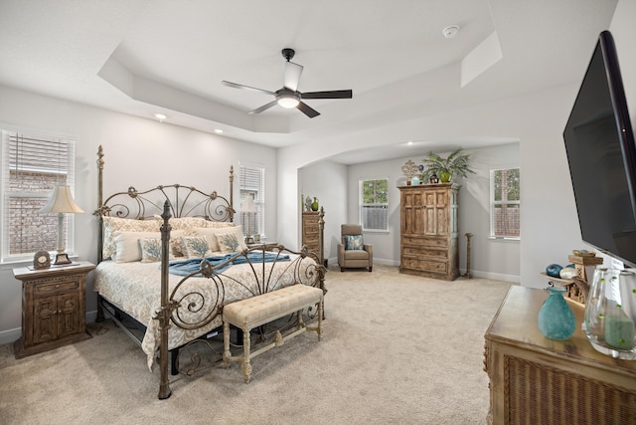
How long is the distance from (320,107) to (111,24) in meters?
2.98

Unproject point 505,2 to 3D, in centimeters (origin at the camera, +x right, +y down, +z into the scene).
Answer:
(131, -147, 200)

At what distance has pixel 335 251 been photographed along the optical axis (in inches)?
306

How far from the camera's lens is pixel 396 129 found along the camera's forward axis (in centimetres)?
474

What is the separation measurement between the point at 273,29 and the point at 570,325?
3095mm

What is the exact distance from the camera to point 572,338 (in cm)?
126

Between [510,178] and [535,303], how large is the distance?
482 cm

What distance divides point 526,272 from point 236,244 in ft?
12.7

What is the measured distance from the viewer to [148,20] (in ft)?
8.52

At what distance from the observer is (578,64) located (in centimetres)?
280

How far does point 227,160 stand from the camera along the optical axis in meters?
5.44

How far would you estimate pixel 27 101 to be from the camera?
132 inches

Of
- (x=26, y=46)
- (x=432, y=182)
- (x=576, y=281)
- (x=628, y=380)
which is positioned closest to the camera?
(x=628, y=380)

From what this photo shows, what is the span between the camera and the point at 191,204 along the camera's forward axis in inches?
193

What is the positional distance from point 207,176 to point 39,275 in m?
2.73

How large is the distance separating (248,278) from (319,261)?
3.81 ft

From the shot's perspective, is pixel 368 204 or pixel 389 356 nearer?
pixel 389 356

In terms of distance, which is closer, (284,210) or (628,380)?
(628,380)

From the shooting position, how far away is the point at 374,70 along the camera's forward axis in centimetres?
356

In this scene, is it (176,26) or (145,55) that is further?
(145,55)

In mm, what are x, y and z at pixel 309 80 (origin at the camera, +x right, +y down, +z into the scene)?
(-112, -1749, 3791)

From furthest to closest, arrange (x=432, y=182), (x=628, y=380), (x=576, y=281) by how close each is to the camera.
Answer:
(x=432, y=182) → (x=576, y=281) → (x=628, y=380)

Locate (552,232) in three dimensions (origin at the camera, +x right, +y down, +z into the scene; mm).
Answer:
(2778, 236, 3400)
